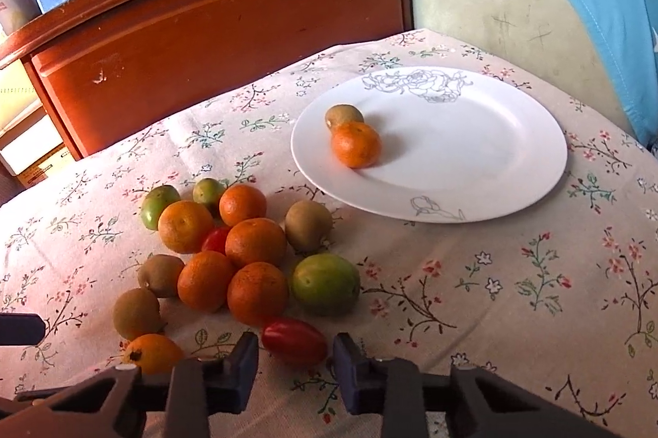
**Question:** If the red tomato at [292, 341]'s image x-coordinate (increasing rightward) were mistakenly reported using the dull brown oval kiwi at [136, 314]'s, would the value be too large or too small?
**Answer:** too small

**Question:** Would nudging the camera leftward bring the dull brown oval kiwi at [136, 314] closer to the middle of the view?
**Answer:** yes

